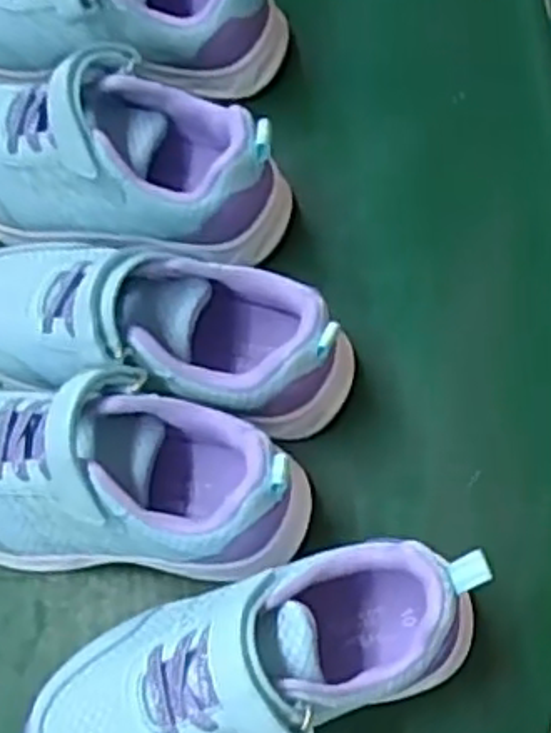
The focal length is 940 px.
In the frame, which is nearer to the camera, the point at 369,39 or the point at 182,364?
the point at 182,364

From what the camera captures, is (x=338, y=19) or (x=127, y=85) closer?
(x=127, y=85)

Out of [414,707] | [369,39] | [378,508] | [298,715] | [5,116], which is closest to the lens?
[298,715]

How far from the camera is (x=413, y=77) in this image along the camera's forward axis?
21.06 inches

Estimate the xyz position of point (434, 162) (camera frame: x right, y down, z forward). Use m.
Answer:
(0.088, -0.110, 0.519)

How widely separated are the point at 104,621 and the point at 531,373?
232mm

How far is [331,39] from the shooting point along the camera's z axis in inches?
22.11

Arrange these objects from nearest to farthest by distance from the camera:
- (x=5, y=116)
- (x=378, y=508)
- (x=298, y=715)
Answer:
(x=298, y=715)
(x=378, y=508)
(x=5, y=116)

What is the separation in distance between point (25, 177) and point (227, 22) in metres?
0.13

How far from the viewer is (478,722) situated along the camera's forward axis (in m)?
0.39

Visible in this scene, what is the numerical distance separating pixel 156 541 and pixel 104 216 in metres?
0.17

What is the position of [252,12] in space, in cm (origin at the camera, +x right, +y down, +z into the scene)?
(-0.9, -17.6, 50.1)

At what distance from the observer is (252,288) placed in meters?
0.44

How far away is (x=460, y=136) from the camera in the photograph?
0.52 metres

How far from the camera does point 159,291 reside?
44.0 centimetres

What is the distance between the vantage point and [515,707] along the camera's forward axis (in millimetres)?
387

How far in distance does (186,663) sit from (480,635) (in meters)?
0.13

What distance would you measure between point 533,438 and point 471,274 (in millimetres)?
94

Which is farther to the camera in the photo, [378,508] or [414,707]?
[378,508]

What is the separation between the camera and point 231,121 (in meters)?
0.47

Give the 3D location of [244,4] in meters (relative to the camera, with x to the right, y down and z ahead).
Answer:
(-0.013, -0.179, 0.497)

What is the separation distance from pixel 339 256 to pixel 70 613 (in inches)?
8.72

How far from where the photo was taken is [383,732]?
0.39 meters
